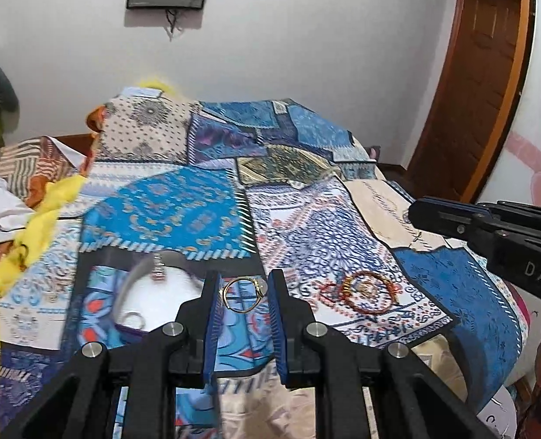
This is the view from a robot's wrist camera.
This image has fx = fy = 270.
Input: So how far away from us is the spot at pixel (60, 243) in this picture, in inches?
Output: Roughly 9.7 inches.
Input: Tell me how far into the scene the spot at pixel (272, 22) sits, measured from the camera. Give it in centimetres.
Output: It's about 120.5 centimetres away.
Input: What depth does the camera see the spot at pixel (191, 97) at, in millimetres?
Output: The spot at pixel (191, 97) sits about 1366 millimetres away.
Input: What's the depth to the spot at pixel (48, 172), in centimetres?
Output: Looks like 66.4 centimetres.
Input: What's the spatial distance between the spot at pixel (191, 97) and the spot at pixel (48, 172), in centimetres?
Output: They're about 93.7 centimetres apart.
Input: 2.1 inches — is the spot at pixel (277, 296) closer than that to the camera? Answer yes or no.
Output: no
